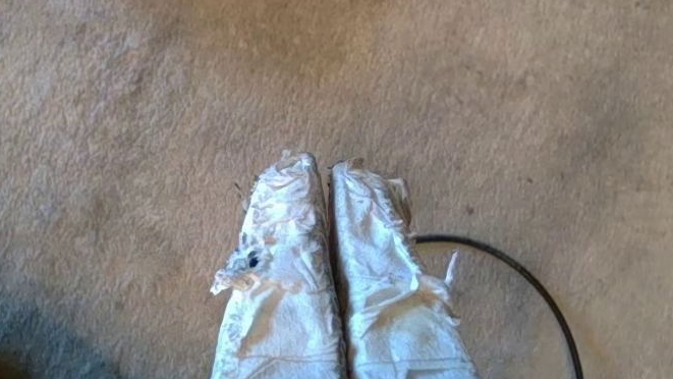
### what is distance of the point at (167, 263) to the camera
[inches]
About 20.6 in

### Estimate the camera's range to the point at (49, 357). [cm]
About 52.1 cm

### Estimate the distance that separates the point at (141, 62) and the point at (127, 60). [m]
About 0.011 m

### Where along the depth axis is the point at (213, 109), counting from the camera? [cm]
About 51.5 cm

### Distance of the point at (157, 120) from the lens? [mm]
About 513 mm

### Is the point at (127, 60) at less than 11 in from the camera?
No

